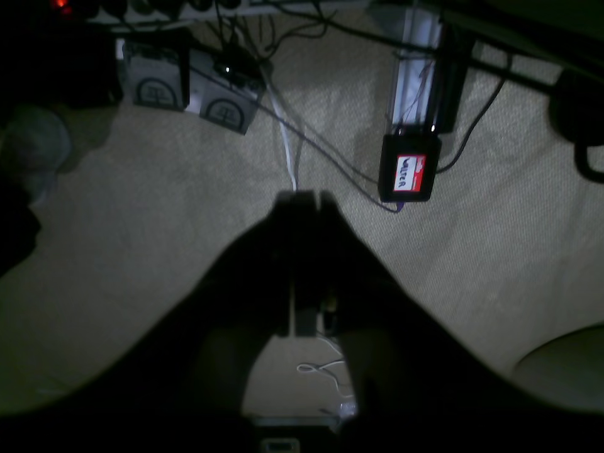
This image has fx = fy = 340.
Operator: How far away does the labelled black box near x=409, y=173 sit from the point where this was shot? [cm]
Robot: 63.5 cm.
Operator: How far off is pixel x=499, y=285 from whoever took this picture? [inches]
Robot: 36.9 in.
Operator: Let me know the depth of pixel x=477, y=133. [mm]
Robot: 686 mm.
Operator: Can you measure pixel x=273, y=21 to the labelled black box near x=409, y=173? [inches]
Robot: 13.9 in.
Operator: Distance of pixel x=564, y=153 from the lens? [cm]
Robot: 70.3 cm.
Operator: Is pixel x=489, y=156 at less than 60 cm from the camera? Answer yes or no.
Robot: No.
